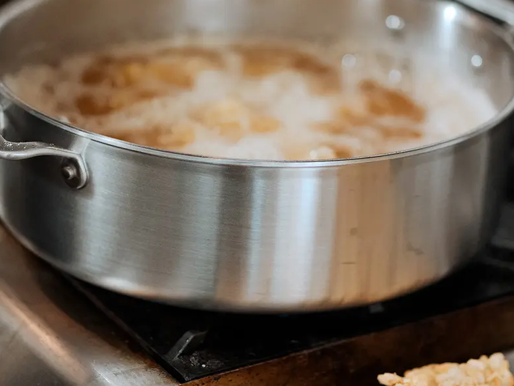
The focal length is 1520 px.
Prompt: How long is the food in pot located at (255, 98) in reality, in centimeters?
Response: 32.3 centimeters

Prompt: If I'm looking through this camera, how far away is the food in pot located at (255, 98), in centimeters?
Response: 101.7 centimeters

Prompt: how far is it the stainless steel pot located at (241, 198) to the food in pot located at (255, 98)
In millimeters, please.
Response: 219 millimeters

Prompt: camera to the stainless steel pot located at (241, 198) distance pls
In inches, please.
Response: 31.8 inches

